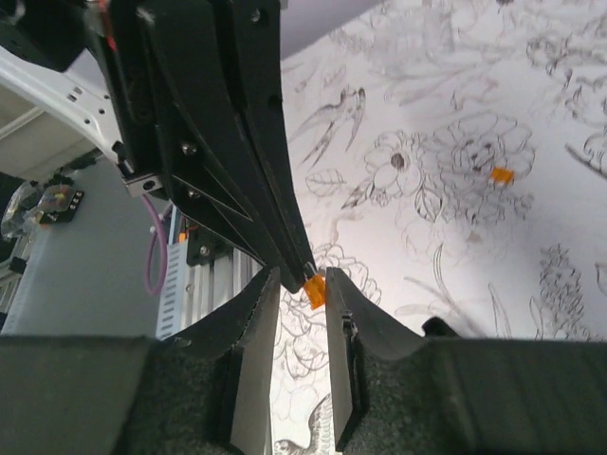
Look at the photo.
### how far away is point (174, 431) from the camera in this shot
0.045 m, roughly.

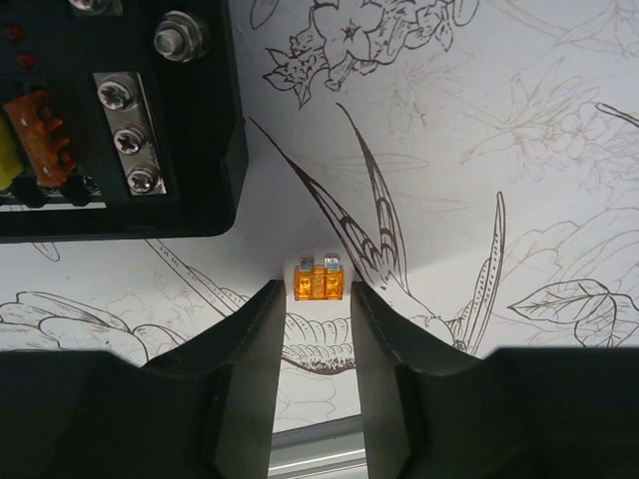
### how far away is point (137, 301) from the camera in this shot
0.154 m, roughly.

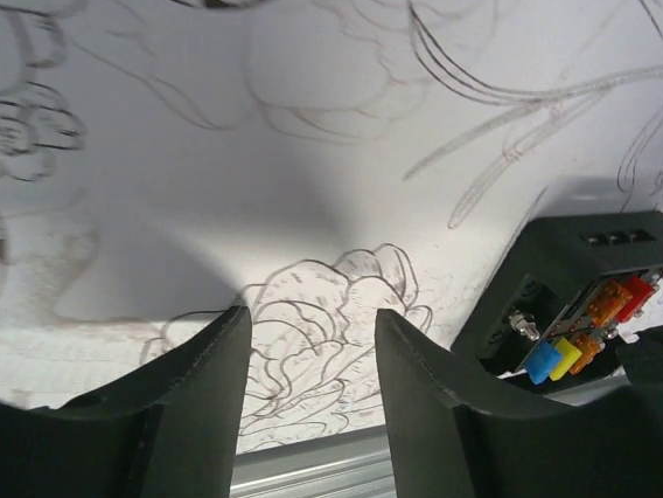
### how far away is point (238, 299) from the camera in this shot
0.146 m, roughly.

